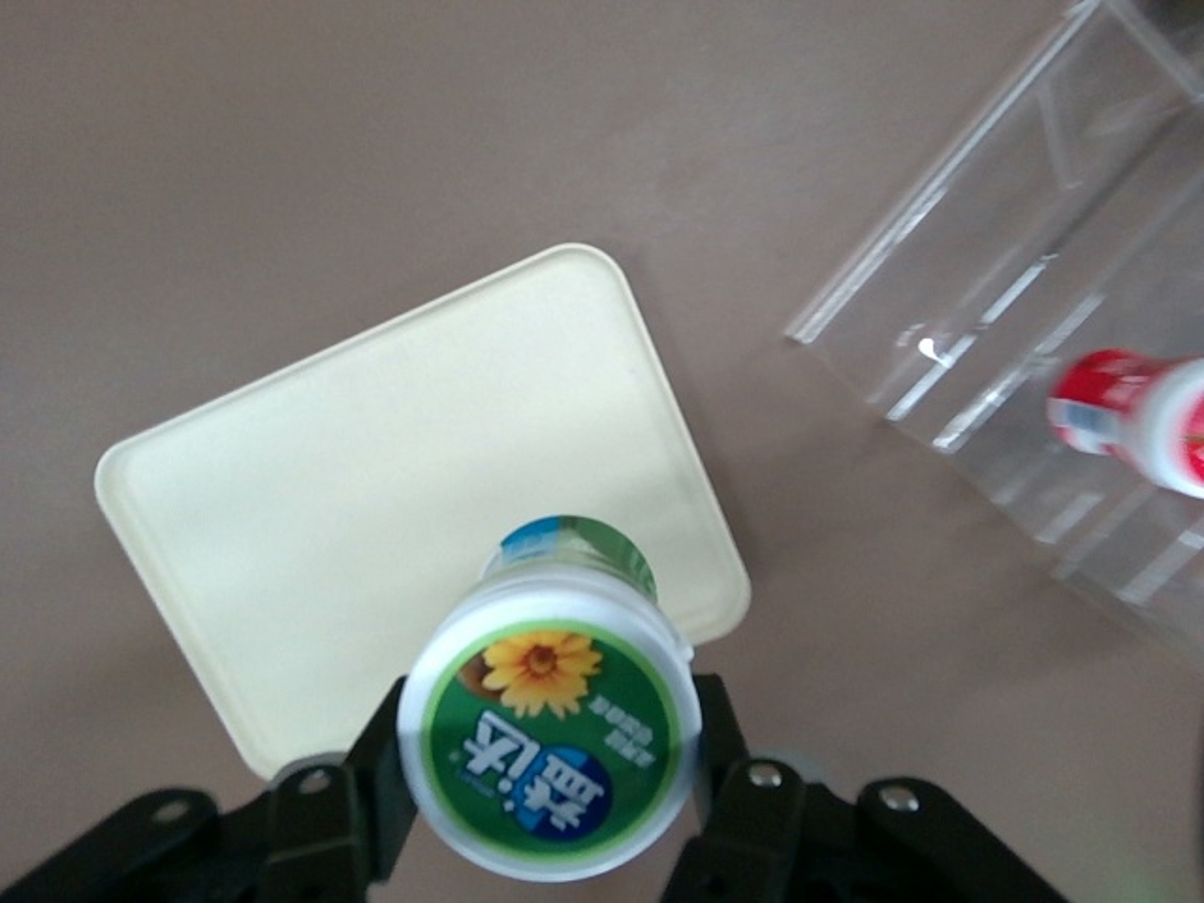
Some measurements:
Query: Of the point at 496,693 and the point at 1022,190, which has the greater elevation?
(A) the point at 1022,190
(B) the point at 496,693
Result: (B) the point at 496,693
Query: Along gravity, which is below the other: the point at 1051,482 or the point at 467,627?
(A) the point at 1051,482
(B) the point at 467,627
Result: (A) the point at 1051,482
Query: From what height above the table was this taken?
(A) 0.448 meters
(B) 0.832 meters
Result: (A) 0.448 meters
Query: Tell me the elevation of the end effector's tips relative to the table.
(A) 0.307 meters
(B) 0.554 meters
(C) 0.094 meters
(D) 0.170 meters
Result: (A) 0.307 meters
